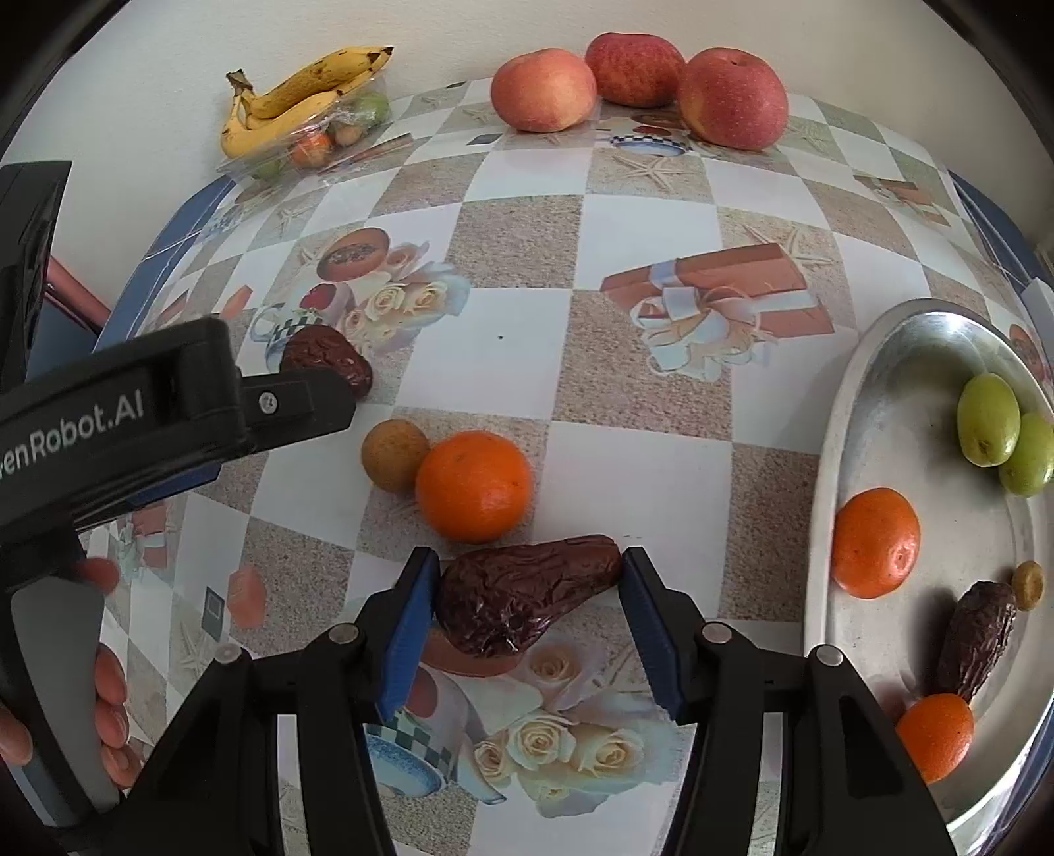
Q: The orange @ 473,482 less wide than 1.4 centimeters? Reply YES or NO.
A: NO.
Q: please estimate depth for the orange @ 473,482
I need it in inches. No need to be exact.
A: 4 inches.
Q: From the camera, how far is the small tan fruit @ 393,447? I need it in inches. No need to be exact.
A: 5 inches.
